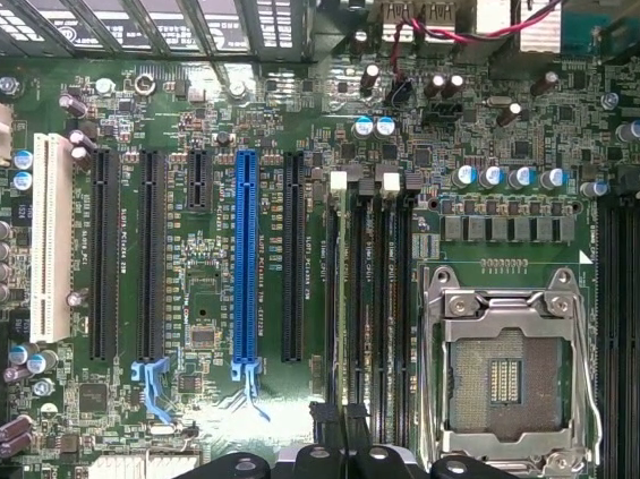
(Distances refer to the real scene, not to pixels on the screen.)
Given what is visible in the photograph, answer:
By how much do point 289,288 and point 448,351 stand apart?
7.6 centimetres

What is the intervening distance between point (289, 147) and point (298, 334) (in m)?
0.083

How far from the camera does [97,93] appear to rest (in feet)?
0.651

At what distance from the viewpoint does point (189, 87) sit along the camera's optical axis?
0.200 metres

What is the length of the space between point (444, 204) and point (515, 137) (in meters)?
0.046

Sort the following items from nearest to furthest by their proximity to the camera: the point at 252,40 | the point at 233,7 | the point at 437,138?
1. the point at 233,7
2. the point at 252,40
3. the point at 437,138

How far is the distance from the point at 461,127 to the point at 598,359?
12.4 cm

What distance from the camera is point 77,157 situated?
0.609 ft

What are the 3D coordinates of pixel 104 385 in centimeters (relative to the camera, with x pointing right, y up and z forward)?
(-9.5, -6.4, 19.3)

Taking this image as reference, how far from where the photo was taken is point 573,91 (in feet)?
0.685

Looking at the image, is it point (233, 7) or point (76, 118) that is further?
point (76, 118)

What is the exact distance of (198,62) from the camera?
0.201m

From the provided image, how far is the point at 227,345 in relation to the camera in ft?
0.643

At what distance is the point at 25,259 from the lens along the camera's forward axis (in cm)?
19.3

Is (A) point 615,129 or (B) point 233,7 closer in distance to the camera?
(B) point 233,7

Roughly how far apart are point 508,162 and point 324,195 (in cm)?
8.6

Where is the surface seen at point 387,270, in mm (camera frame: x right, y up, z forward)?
(30, -14, 200)

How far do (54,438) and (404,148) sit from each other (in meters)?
0.202

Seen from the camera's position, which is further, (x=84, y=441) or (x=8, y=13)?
(x=84, y=441)

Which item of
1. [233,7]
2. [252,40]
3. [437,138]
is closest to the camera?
[233,7]

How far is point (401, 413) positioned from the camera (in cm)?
19.7

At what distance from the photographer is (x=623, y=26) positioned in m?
0.197

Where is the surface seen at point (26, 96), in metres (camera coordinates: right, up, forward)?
(-0.130, 0.063, 0.196)
